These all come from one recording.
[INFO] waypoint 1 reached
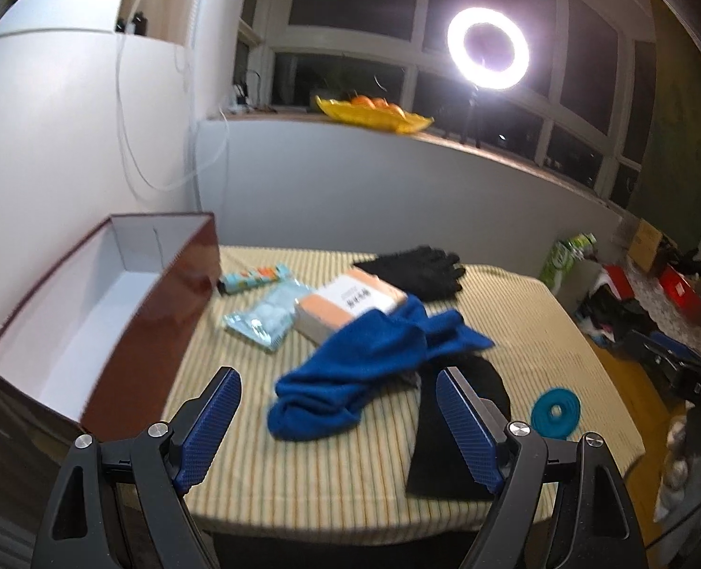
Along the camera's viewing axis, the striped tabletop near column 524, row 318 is 16.7 inches out.
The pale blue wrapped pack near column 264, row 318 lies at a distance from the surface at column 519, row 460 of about 11.9 inches.
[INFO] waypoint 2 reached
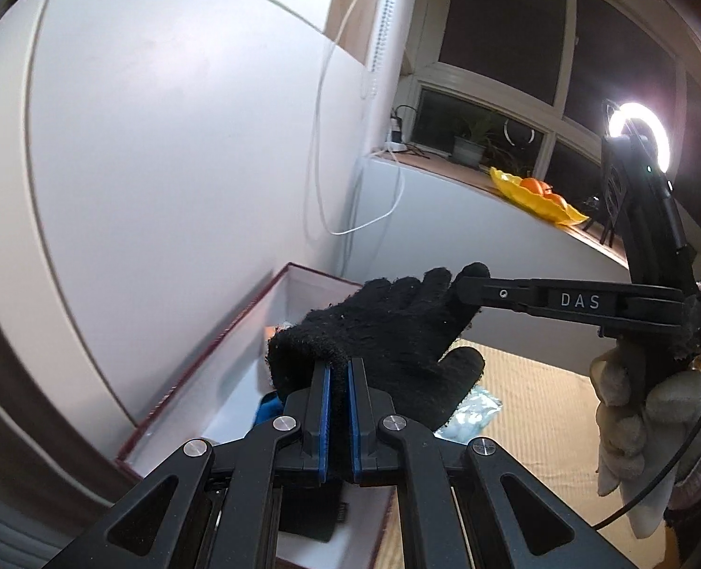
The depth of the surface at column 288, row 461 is 2.6 inches.
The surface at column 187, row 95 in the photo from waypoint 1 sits 18.9 inches from the camera.
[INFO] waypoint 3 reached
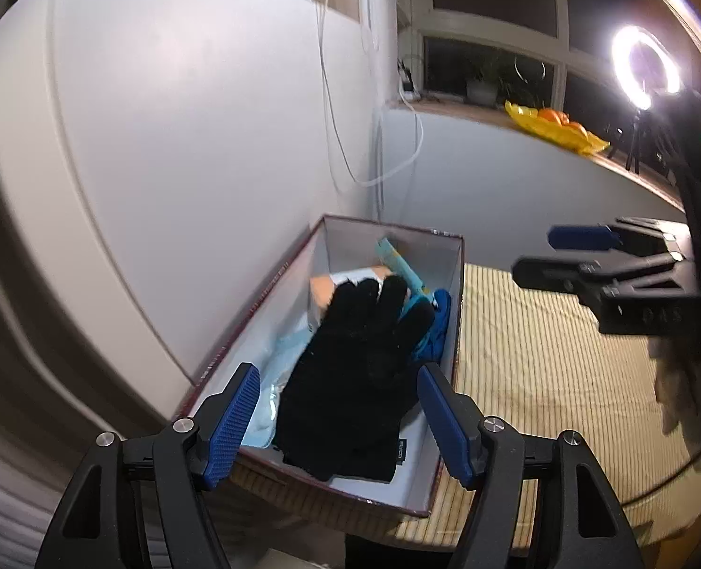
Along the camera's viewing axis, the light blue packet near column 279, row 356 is 11.3 inches out.
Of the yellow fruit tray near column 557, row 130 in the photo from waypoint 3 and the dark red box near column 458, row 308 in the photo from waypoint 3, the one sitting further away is the yellow fruit tray.
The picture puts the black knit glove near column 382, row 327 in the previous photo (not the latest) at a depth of 6.0 inches.
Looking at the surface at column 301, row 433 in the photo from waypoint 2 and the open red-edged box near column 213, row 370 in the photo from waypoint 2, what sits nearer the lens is the surface at column 301, row 433 in the photo from waypoint 2.
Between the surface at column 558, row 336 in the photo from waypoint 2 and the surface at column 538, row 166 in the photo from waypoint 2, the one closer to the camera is the surface at column 558, row 336 in the photo from waypoint 2.
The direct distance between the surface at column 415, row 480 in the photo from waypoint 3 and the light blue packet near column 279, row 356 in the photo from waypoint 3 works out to 7.1 inches.
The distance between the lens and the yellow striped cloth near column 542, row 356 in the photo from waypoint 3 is 12.1 inches.
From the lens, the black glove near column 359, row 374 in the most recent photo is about 9.6 inches away.
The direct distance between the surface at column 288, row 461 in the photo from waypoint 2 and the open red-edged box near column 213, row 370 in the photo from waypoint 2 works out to 8.3 inches.
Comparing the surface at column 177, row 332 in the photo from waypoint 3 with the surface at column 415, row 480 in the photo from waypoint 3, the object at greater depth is the surface at column 415, row 480 in the photo from waypoint 3.
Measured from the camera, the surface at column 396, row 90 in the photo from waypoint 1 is 45.6 inches away.
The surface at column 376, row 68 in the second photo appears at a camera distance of 19.4 inches.
